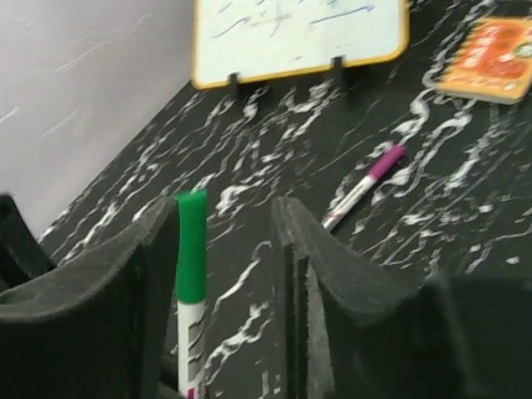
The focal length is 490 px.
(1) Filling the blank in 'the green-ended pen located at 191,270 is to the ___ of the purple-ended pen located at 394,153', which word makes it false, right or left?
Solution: Right
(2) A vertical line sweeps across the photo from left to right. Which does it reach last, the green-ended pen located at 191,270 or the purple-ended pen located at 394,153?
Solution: The purple-ended pen
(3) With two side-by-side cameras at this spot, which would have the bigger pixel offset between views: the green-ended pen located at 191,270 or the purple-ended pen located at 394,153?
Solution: The green-ended pen
